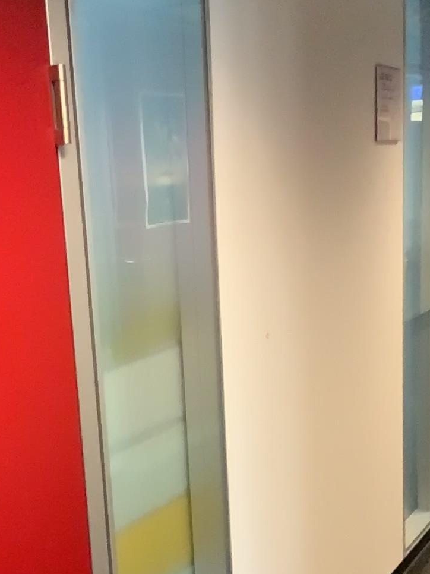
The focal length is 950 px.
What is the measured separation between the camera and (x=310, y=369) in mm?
2509

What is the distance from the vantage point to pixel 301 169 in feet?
7.91

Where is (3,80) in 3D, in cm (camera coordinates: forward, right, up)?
(144, -32, 31)

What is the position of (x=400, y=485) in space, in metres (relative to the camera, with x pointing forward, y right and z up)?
(3.22, 0.63, -0.68)

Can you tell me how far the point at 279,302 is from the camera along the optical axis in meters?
2.29

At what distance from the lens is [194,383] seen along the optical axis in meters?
2.11

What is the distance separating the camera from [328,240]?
261 cm

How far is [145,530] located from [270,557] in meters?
0.39

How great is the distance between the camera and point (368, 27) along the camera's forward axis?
281cm

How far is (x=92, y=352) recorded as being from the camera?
1.75 meters

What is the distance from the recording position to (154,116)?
1.98 metres

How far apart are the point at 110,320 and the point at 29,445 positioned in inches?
17.3

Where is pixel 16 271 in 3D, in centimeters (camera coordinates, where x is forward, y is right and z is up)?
(147, -31, 2)

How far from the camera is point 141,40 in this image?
194 cm
